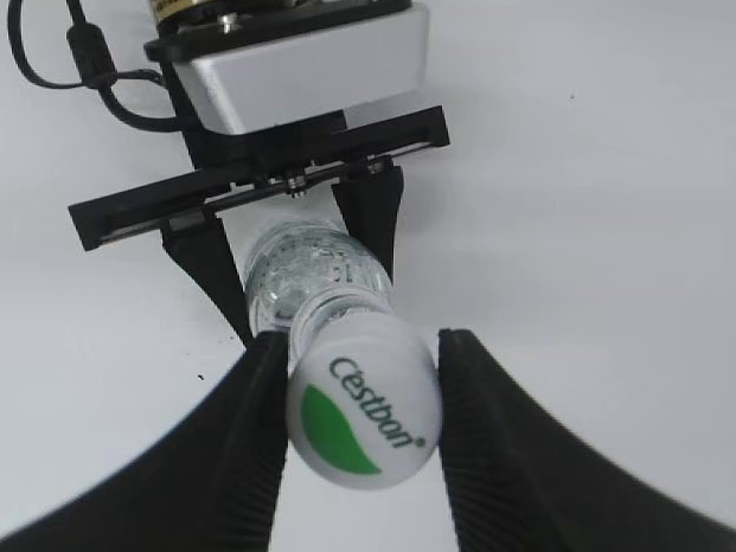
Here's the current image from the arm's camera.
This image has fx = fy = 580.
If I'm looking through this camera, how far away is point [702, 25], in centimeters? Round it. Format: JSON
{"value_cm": 36}
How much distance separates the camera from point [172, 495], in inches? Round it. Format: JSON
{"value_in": 3}
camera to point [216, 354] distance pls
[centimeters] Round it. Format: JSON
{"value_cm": 32}
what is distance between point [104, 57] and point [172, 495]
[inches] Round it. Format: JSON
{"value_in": 9}
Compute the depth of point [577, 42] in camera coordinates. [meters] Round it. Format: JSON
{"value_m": 0.34}
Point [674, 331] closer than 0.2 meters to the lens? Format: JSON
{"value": false}
